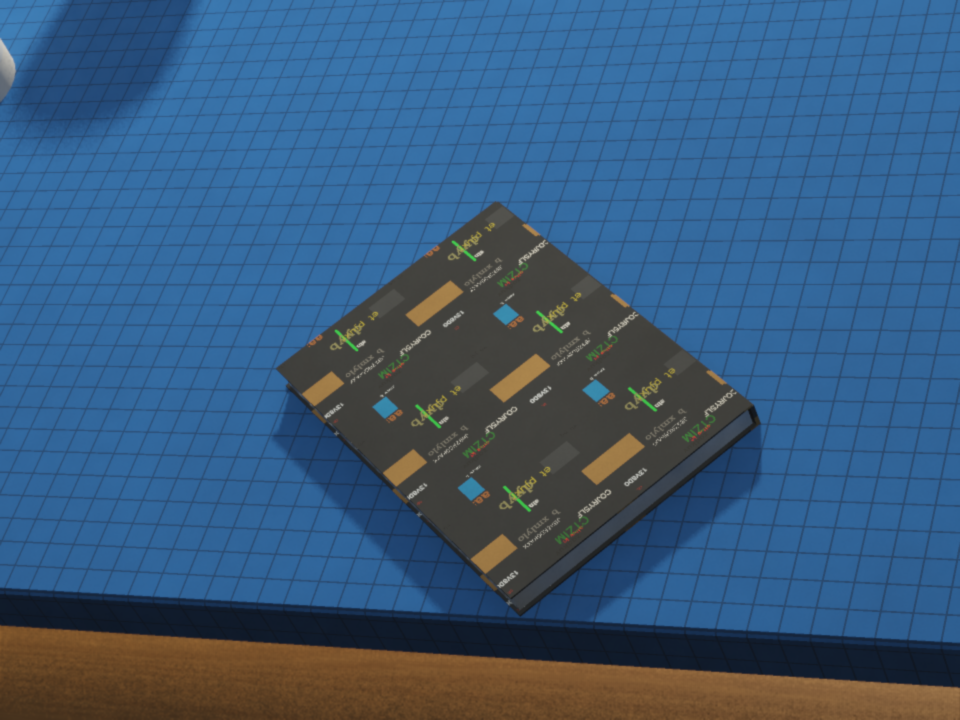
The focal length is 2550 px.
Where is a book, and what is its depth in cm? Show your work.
Pixel: (516, 404)
Edge pixels: (409, 506), (616, 295)
Size in pixels = sqrt((616 - 409)^2 + (506 - 295)^2) = 296 px
Physical size: about 13.0 cm
Depth = focal length * physical size / size in pixels = 2550 * 13.0 / 296 = 112.0 cm
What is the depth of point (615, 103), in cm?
119.0
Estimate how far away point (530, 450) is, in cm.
104.9
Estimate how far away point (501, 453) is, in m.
1.05
